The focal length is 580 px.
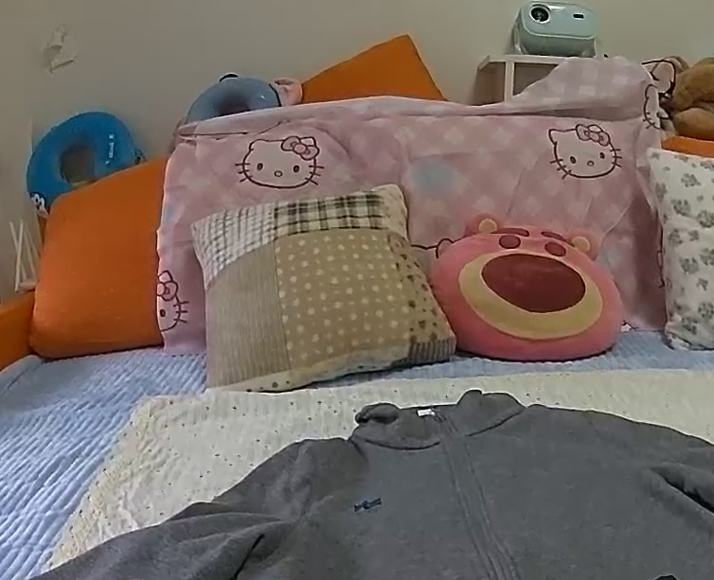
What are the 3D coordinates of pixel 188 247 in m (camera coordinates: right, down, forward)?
(-0.315, -0.089, 1.080)

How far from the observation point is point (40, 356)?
113.1 centimetres

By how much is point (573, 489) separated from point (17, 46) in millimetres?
1605

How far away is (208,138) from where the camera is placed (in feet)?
3.939

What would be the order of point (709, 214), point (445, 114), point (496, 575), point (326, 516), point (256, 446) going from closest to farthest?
point (496, 575) → point (326, 516) → point (256, 446) → point (709, 214) → point (445, 114)

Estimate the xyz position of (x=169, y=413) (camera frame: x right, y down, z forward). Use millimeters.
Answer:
(-290, 179, 858)

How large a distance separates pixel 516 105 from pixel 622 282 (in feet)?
1.385

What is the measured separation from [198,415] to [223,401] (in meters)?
0.046

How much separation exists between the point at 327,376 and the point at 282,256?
202mm

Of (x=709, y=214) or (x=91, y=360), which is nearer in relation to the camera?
(x=709, y=214)

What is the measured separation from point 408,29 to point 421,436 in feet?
3.329

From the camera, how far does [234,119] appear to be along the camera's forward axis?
4.000ft

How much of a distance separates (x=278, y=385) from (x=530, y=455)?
16.13 inches

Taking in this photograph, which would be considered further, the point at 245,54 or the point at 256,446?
the point at 245,54

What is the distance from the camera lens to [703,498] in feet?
1.560

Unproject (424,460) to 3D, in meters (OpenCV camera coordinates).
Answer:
(0.074, 0.186, 0.623)

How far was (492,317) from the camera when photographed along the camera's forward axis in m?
0.925

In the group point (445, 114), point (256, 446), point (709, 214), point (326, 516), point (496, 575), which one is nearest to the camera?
point (496, 575)

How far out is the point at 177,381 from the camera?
99.6cm

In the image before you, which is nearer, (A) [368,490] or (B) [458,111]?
(A) [368,490]

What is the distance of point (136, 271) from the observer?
111.4cm

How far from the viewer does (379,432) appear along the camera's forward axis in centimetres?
68.9

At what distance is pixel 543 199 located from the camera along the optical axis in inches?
42.99
